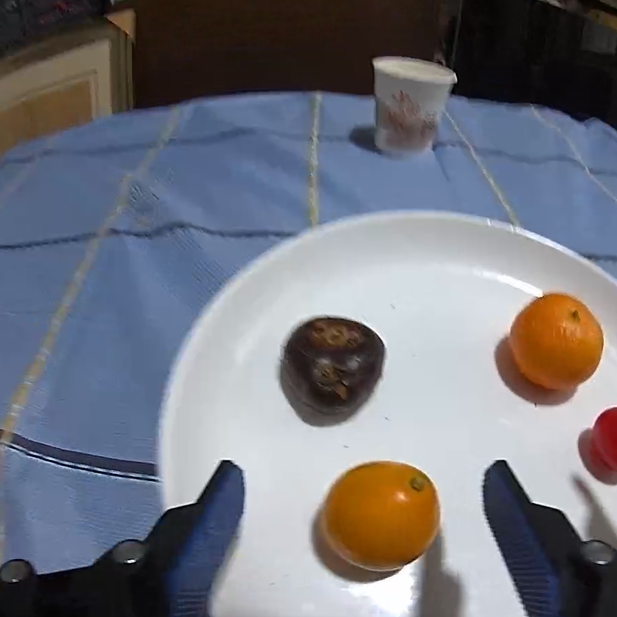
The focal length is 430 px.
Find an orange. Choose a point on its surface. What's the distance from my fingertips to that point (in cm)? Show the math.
Where the fingertips would meet: at (361, 472), depth ≈ 13.1 cm
Orange: at (382, 518), depth ≈ 11.6 cm
Ahead = object depth − fingertip depth = 11.6 − 13.1 = -1.5 cm
Right of the fingertips ≈ 0.6 cm
Down from the fingertips ≈ 1.0 cm
Total distance = √(ahead² + right² + down²) = √((-1.5)² + 0.6² + 1.0²) = 1.9 cm
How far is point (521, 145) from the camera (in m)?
0.407
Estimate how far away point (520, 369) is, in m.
0.192
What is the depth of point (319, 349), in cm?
16.8
